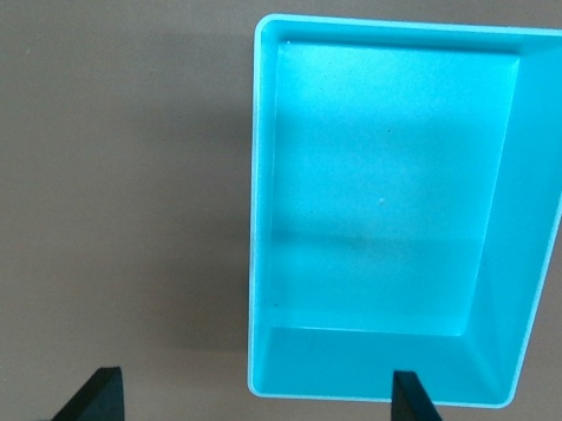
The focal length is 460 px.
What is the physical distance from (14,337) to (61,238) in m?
0.142

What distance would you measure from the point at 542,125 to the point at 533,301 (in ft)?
0.482

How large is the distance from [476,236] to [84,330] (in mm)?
437

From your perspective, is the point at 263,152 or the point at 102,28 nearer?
the point at 263,152

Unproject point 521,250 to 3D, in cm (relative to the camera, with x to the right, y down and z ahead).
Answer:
(21.2, 3.6, 39.6)

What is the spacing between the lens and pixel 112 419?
0.469 feet

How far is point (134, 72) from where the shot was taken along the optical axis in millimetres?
426

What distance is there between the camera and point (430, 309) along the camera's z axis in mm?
489

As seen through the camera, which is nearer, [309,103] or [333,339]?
[309,103]

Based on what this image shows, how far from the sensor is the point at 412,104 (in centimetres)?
42.5

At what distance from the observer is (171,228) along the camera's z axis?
0.472 metres

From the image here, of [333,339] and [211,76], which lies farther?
[333,339]

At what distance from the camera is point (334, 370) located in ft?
1.452

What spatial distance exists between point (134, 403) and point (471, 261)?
1.378 ft

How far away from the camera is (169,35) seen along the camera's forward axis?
41.6cm

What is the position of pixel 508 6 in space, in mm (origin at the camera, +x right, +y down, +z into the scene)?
(201, -180, 397)

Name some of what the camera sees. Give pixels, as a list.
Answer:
- box [267, 203]

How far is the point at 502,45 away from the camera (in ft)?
1.233
